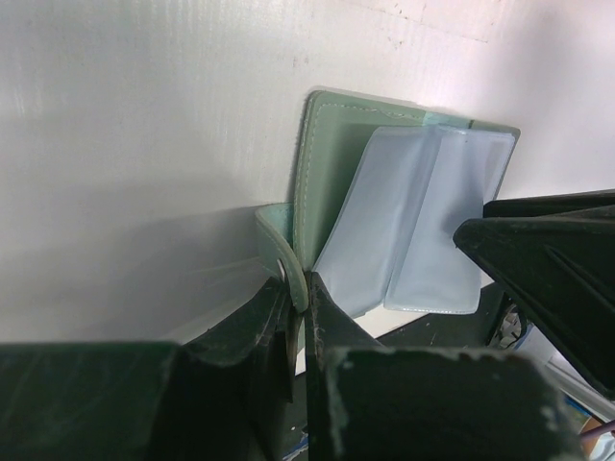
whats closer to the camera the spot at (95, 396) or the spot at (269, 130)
The spot at (95, 396).
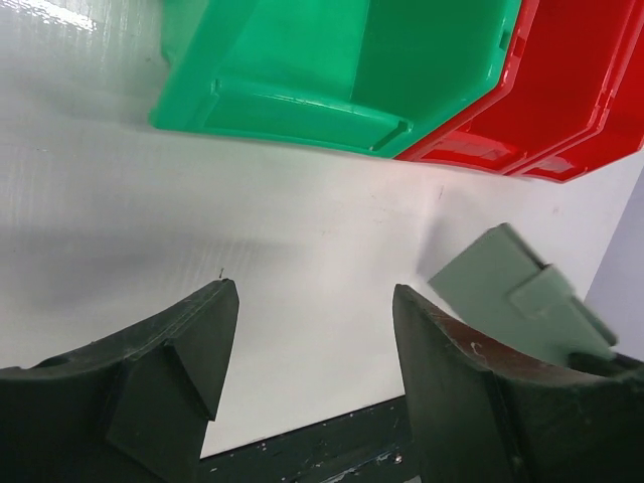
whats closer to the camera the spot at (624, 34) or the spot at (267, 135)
The spot at (267, 135).
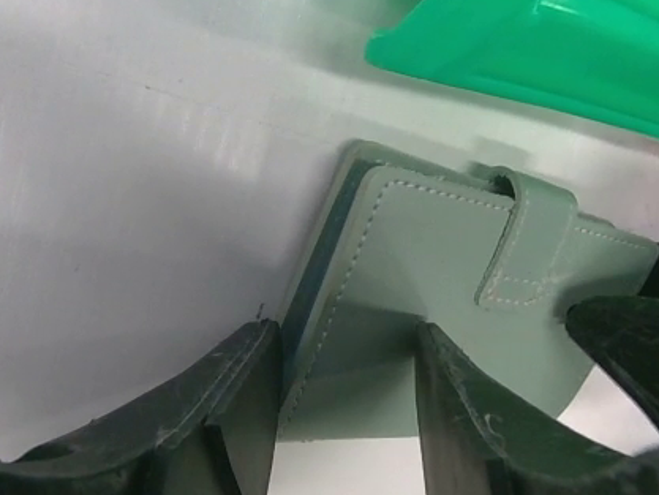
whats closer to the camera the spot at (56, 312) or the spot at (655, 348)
The spot at (56, 312).
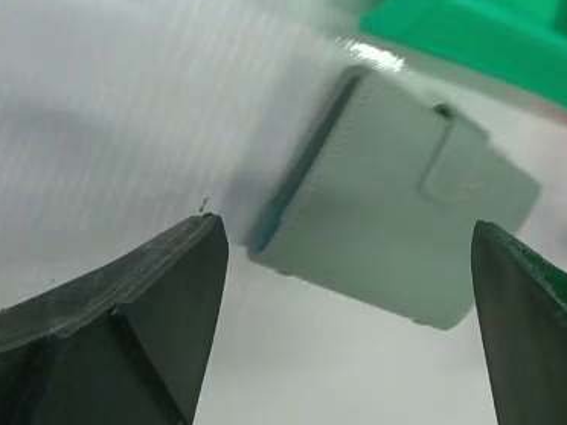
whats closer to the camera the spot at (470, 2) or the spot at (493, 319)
The spot at (493, 319).
